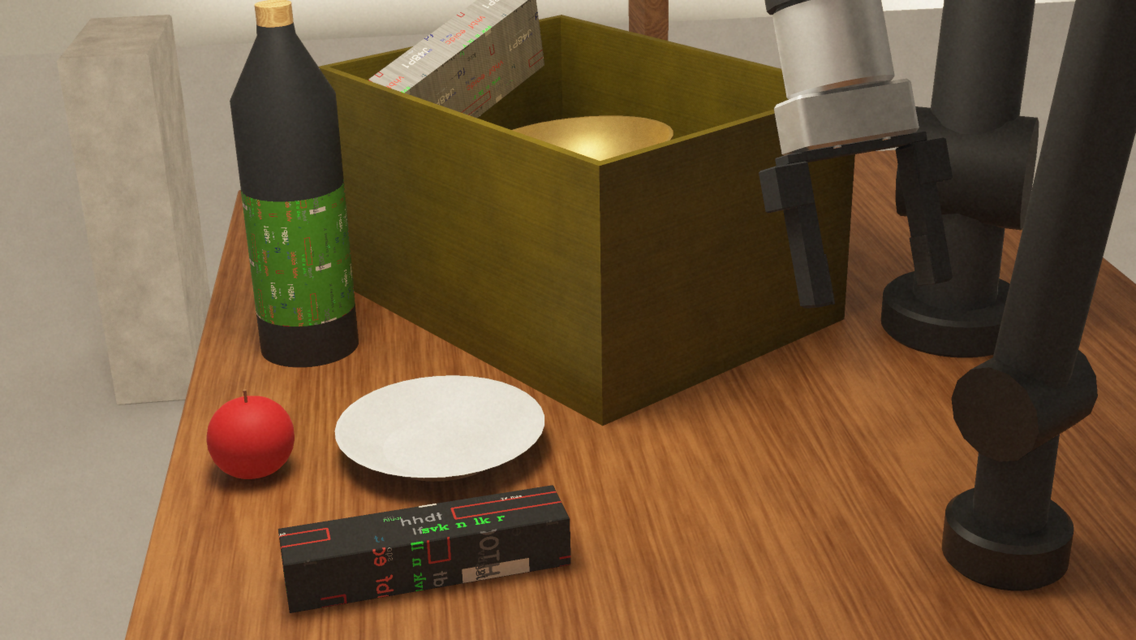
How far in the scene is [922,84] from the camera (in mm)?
4823

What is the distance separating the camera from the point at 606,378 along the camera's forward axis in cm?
113.6

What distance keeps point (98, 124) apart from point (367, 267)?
1429mm

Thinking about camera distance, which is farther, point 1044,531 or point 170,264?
point 170,264

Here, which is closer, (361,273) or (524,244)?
(524,244)

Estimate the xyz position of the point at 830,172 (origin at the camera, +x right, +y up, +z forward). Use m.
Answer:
(0.229, 0.128, 1.242)

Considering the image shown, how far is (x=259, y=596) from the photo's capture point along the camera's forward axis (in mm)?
950

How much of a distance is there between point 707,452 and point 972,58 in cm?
40.0

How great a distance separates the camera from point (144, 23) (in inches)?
109.48

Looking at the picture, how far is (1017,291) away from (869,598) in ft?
0.730

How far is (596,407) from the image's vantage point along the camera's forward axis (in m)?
1.149

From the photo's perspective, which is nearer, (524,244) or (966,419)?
(966,419)

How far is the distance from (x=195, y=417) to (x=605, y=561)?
0.399 metres

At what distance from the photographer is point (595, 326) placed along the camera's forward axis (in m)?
1.118

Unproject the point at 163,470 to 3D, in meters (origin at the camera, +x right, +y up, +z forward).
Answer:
(-0.739, -0.275, 2.607)

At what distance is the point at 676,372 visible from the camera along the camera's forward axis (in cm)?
119.0

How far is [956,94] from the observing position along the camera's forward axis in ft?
3.924

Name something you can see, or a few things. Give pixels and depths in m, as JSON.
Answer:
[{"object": "plate", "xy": [440, 427], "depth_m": 1.145}, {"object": "bottle", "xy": [293, 197], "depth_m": 1.192}]
